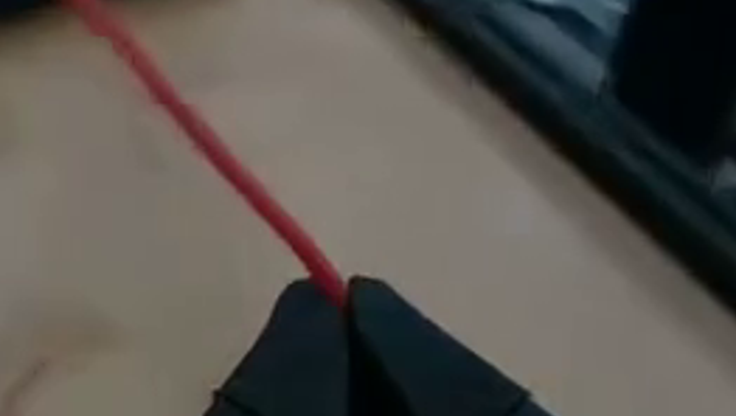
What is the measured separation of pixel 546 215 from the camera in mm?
326

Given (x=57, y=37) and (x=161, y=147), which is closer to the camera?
(x=161, y=147)

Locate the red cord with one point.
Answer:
(226, 164)

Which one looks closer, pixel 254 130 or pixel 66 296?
pixel 66 296

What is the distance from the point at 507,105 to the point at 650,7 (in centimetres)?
59.3

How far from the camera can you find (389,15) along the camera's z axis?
404mm

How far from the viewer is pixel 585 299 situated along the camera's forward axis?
0.987ft

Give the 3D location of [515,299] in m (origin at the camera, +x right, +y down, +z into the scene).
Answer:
(0.045, 0.029, 0.298)

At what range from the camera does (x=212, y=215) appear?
312 millimetres

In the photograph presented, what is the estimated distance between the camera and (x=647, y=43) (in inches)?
36.23

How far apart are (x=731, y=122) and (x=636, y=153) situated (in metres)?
0.672

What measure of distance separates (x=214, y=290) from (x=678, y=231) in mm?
152

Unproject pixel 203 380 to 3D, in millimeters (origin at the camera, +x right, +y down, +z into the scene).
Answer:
(-49, 51, 266)

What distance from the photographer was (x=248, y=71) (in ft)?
1.212

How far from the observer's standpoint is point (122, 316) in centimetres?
27.9

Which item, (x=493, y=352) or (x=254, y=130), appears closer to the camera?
(x=493, y=352)

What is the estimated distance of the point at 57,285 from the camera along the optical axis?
0.284m

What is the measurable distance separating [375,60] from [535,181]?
3.50 inches
